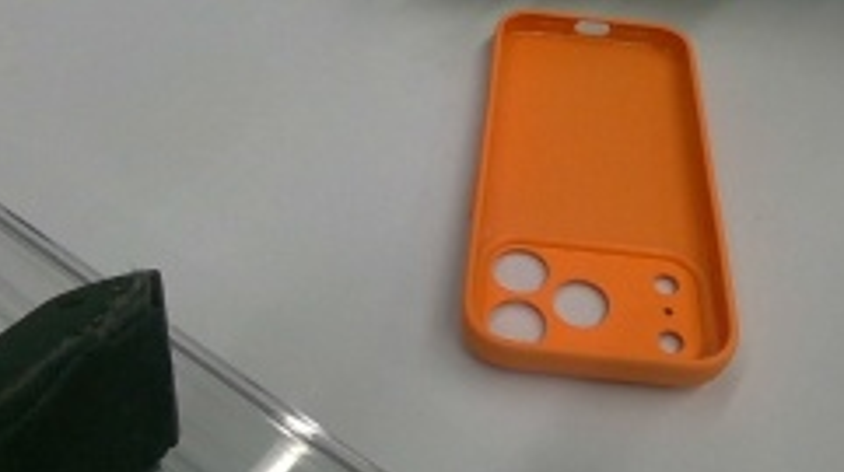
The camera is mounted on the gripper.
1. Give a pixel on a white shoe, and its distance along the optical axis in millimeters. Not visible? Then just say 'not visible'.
not visible
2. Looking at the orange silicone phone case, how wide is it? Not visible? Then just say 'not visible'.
about 78 mm
